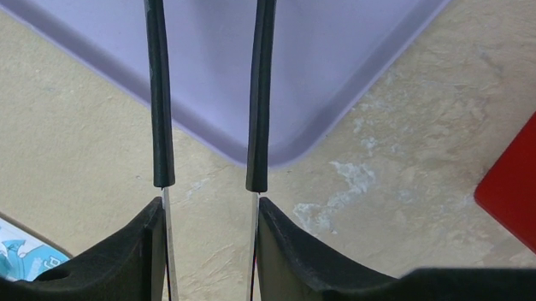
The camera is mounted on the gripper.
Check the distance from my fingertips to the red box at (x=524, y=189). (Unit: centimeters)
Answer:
18.3
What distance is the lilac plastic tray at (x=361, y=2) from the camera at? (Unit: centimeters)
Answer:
18.3
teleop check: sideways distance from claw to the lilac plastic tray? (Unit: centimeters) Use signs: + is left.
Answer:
-7.4
